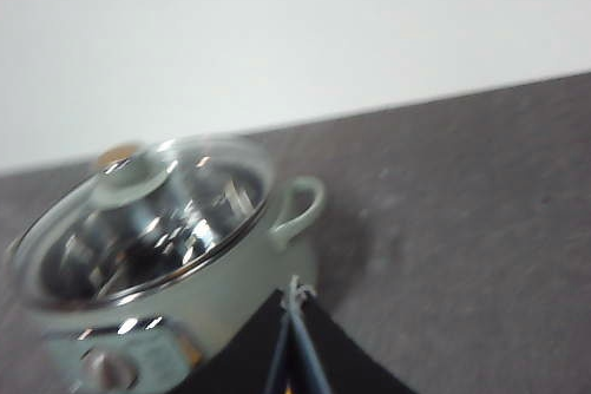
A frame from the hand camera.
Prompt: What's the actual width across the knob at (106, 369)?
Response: 41 mm

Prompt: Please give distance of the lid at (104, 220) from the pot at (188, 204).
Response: 82 mm

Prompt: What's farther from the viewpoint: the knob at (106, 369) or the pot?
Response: the pot

